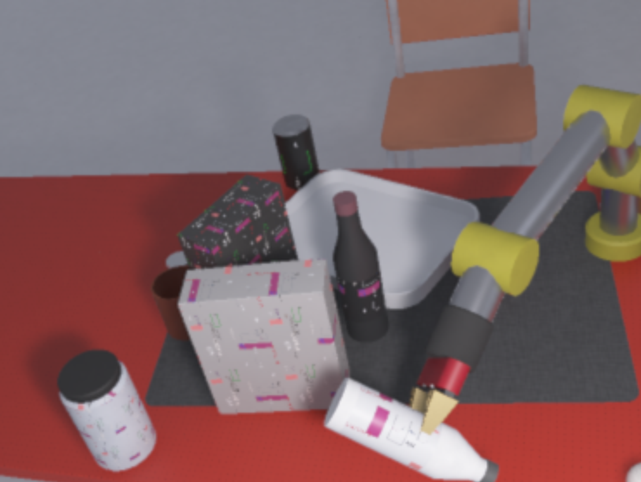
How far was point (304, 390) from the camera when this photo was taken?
1.052 metres

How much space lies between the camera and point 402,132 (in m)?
2.463

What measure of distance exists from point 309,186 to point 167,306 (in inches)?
14.98

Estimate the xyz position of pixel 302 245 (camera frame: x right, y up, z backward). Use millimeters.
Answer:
(-31, -7, -1345)

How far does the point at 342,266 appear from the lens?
1.074m

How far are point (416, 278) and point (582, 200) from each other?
30.1 centimetres

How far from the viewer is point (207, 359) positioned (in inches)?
40.37

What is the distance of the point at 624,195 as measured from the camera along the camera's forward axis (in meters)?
1.145

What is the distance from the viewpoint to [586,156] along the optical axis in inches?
38.32

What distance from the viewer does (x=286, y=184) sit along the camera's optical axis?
148.1 centimetres

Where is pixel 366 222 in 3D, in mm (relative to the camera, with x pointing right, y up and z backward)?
(74, 29, -1362)

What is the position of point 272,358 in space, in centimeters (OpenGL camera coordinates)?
(-6.0, -14.6, -101.6)

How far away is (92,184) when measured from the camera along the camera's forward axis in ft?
5.309

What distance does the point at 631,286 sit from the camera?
1160 mm
